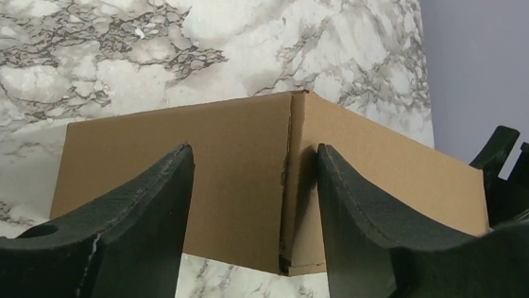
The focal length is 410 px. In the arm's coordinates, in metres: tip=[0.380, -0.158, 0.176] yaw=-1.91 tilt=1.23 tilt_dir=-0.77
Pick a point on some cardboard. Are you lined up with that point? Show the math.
Cardboard: pixel (255, 136)
Where the gripper would land if it went straight down: (116, 156)
Gap right in the picture ~ 0.007 m
Gap up in the picture ~ 0.007 m
Picture right, in the arm's axes = (cos(yaw), sin(yaw)) = (cos(-1.91), sin(-1.91)) = (-0.333, -0.943)
Picture up, in the arm's axes = (-sin(yaw), cos(yaw)) = (0.943, -0.333)
Move = gap right * picture right + gap up * picture up = 0.007 * (-0.333, -0.943) + 0.007 * (0.943, -0.333) = (0.004, -0.009) m
Target = tip + move = (0.380, -0.158) + (0.004, -0.009) = (0.384, -0.167) m
Length of the move = sqrt(0.004**2 + (-0.009)**2) = 0.010 m
Lined up (within 0.02 m)? 0.010 < 0.02, so yes
